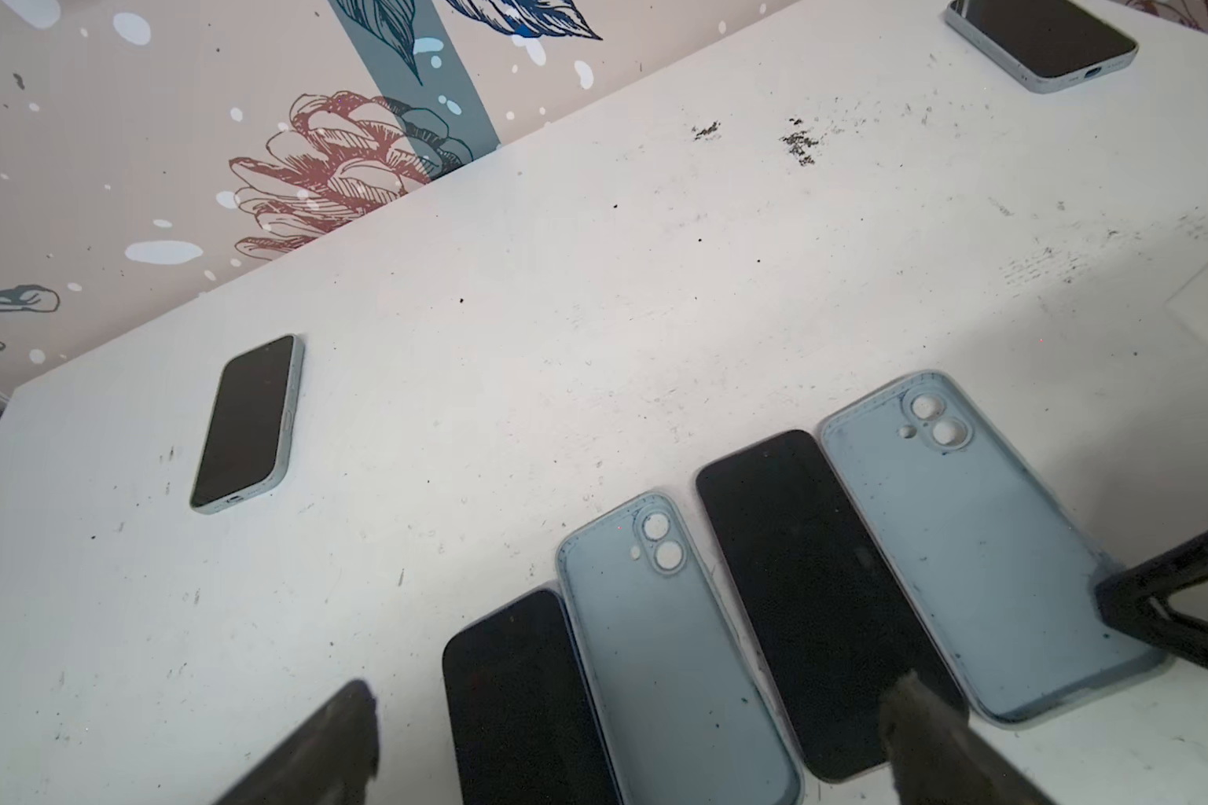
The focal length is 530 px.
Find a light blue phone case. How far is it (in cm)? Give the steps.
Pixel: (709, 776)
Opposite edges: (598, 711), (737, 647)
Span in the image = √((737 - 598)² + (711 - 647)²) = 153 px
True span ≈ 7.3 cm
Distance from the camera = focal length × true span / span in the image = 530 × 7.3 / 153 = 25.3 cm
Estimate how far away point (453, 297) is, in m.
0.46
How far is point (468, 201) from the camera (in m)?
0.54
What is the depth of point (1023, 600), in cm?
23.8
